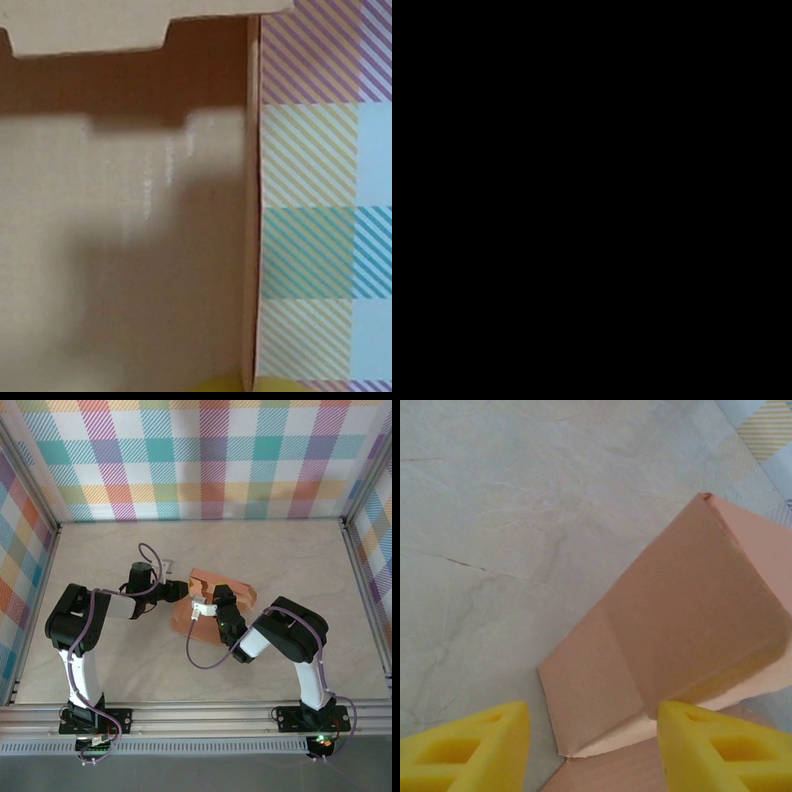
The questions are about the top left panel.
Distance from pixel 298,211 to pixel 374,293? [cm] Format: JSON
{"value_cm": 10.4}
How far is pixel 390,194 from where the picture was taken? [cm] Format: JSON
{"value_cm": 48.3}
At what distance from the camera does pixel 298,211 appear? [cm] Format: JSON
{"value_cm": 49.6}
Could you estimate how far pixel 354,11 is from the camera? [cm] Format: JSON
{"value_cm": 43.5}
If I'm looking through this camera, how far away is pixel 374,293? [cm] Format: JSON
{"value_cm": 51.5}
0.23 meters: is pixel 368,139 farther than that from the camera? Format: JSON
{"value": true}
